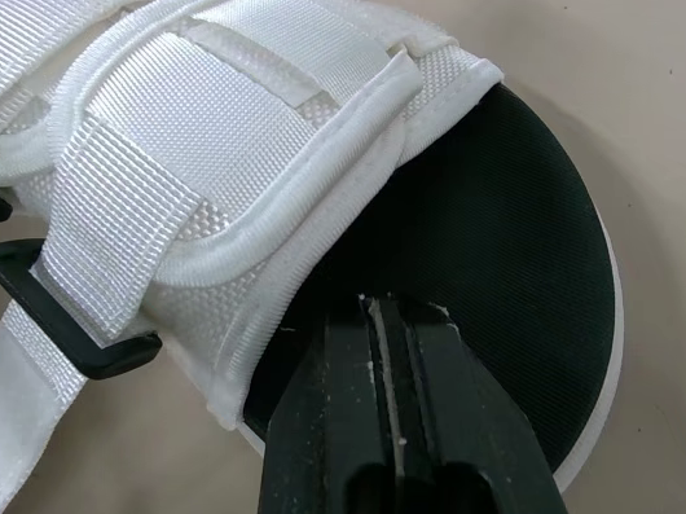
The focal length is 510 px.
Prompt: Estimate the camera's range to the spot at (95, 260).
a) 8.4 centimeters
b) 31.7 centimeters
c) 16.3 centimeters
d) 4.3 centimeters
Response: a)

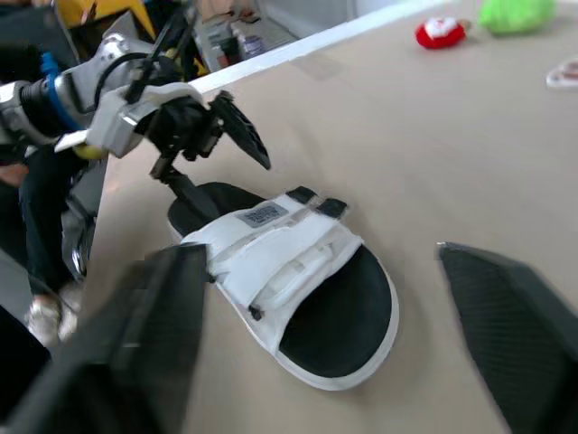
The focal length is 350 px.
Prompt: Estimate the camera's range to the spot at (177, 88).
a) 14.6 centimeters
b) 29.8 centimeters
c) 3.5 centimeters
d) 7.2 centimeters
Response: b)

